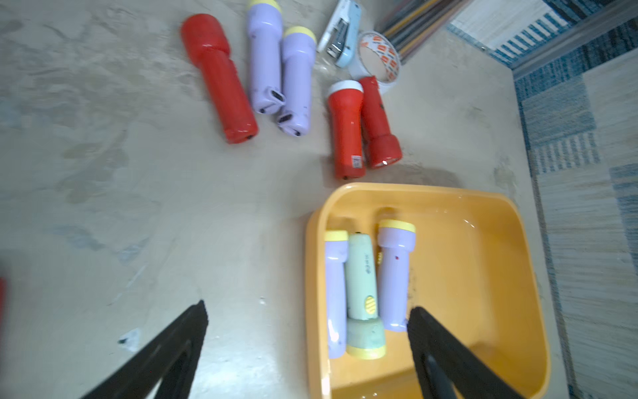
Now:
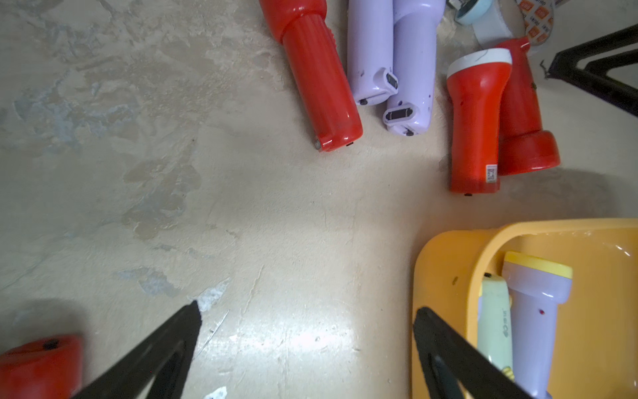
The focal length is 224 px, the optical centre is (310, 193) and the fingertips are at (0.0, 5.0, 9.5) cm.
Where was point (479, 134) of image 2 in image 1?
[346, 135]
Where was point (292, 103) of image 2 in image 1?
[208, 109]
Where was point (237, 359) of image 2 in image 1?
[152, 304]
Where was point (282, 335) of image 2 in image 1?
[194, 284]
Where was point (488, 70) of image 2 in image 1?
[346, 93]
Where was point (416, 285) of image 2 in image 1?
[305, 242]
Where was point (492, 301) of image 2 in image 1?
[357, 248]
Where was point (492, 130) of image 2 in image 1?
[354, 133]
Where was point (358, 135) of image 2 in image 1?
[255, 130]
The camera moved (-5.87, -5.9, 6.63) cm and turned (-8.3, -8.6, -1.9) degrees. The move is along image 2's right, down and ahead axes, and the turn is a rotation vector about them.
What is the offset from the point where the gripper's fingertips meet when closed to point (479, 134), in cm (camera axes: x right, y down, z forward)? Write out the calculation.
Same point in image 1: (346, 135)
Lens distortion: small
Without the rotation = (346, 135) rotated by (8.3, 8.6, 1.9) degrees = (387, 98)
Disparity in x = 387 - 479 = -92 px
Pixels from centre = 387 - 310 = 77 px
Depth = (focal length · move right - pixels from centre · move ahead) / disparity = (224 · (-5.87) - 77 · 6.63) / (-92) = (-1314.88 - 510.51) / (-92) = -1825.39 / (-92) = 19.8 cm
Right of the camera ≈ 15.1 cm
Down from the camera ≈ -5.0 cm
Offset = (right, down, depth) - fingertips = (15.1, -5.0, 19.8) - (0.0, 5.0, 9.5) = (15.1, -10.0, 10.3) cm
Would closing now pinch that exact spot? no
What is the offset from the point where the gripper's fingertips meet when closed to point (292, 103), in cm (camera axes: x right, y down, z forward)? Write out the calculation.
Same point in image 1: (208, 109)
Lens distortion: small
Without the rotation = (208, 109) rotated by (8.3, 8.6, 1.9) degrees = (244, 73)
Disparity in x = 244 - 292 = -48 px
Pixels from centre = 244 - 310 = -66 px
Depth = (focal length · move right - pixels from centre · move ahead) / disparity = (224 · (-5.87) - (-66) · 6.63) / (-48) = (-1314.88 - (-437.58)) / (-48) = -877.3 / (-48) = 18.3 cm
Right of the camera ≈ -1.5 cm
Down from the camera ≈ -6.9 cm
Offset = (right, down, depth) - fingertips = (-1.5, -6.9, 18.3) - (0.0, 5.0, 9.5) = (-1.5, -11.9, 8.8) cm
Would closing now pinch that exact spot? no
